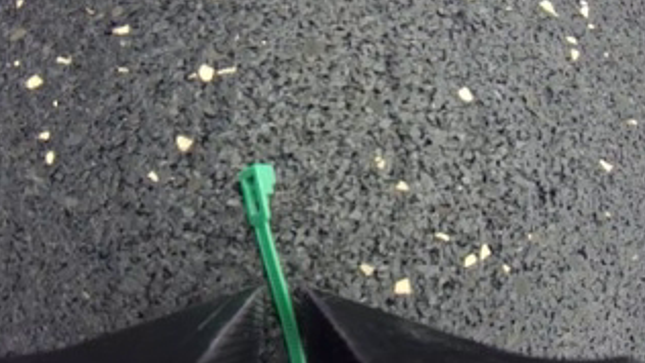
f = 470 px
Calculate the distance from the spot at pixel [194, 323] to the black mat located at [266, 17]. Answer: 3.8 in.
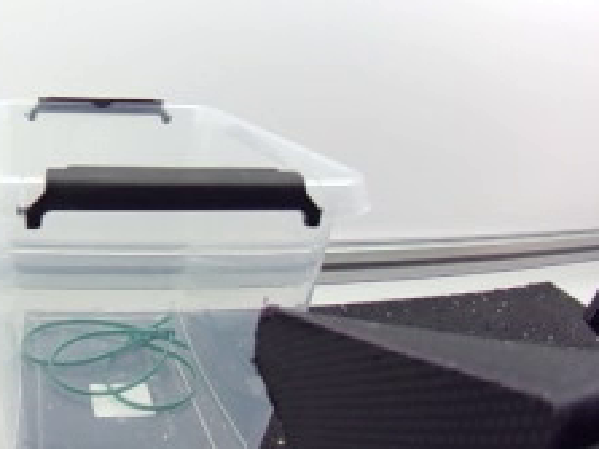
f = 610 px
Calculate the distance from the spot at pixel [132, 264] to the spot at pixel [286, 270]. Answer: 2.7 in.
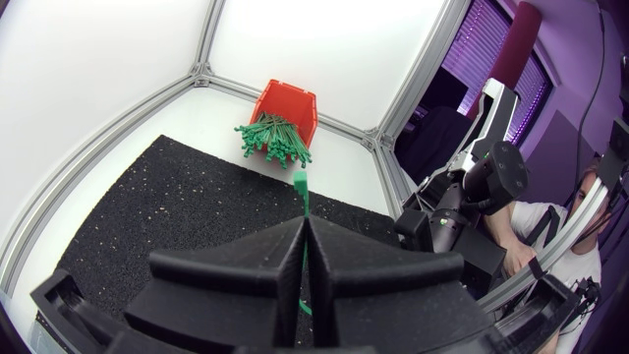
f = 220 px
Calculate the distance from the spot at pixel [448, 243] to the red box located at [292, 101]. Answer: 22.2 in.
